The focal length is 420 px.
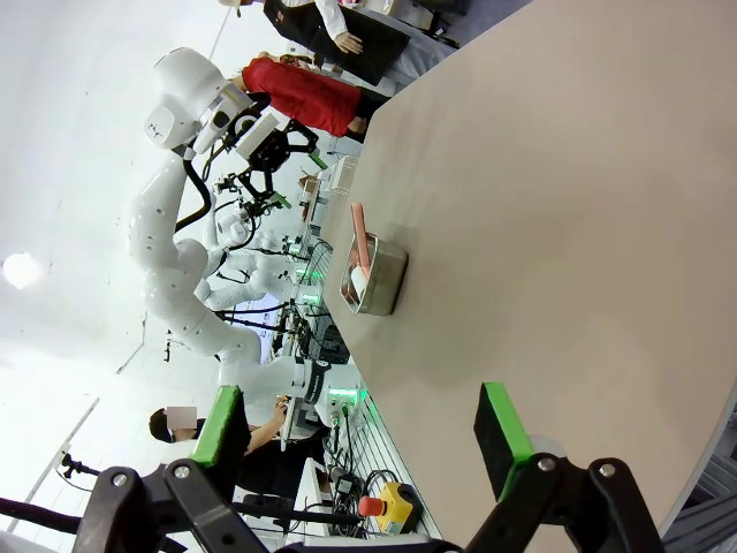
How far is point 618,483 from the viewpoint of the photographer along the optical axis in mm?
80

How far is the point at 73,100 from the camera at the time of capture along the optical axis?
338.2 cm

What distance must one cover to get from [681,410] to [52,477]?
150.12 inches

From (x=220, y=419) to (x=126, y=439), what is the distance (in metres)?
4.112

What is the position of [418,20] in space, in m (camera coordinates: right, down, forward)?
(0.465, -2.630, 3.561)

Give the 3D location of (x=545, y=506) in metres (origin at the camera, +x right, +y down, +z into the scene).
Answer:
(0.038, 0.049, 0.077)

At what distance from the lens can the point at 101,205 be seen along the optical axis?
3784mm

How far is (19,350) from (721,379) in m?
5.318

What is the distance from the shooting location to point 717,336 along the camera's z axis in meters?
0.168

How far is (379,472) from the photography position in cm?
88.7

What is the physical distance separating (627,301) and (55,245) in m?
5.134

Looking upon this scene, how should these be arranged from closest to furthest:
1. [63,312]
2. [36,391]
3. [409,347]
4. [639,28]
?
1. [639,28]
2. [409,347]
3. [36,391]
4. [63,312]

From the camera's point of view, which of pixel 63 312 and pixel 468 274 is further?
pixel 63 312

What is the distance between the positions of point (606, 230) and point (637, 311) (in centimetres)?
7.0

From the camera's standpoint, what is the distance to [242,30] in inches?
143.54

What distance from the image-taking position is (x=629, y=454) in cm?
20.4

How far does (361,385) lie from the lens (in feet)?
3.725

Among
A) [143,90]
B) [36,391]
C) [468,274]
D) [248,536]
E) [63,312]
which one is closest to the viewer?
[248,536]

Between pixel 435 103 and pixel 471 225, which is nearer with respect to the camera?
pixel 471 225

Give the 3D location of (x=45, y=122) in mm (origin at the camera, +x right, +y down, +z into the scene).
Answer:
(-3617, -1785, 3341)

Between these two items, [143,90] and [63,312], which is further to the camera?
[63,312]

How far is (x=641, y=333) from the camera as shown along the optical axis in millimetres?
221

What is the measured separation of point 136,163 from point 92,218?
0.794 m
